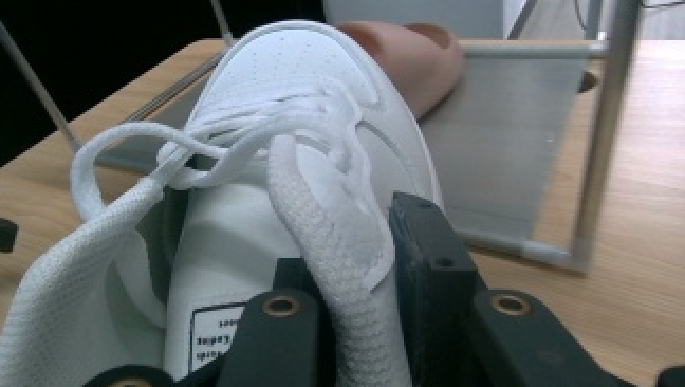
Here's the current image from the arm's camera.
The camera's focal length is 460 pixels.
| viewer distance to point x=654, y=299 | 237 mm. |
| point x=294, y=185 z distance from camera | 86 mm. |
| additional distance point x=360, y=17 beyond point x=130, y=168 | 1480 mm. |
